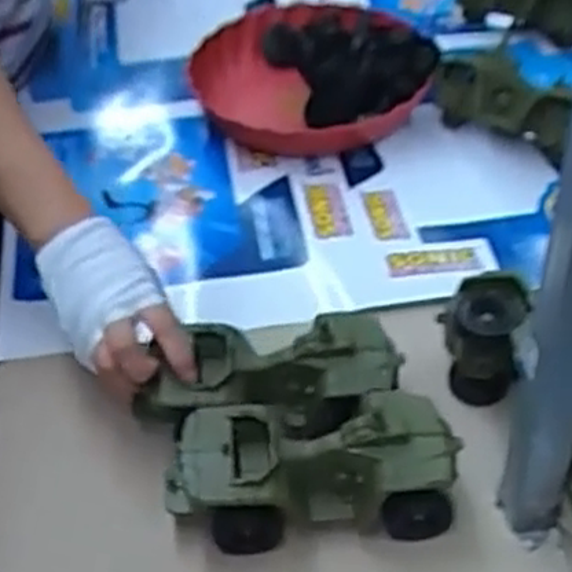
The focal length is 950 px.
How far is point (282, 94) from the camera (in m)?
0.939
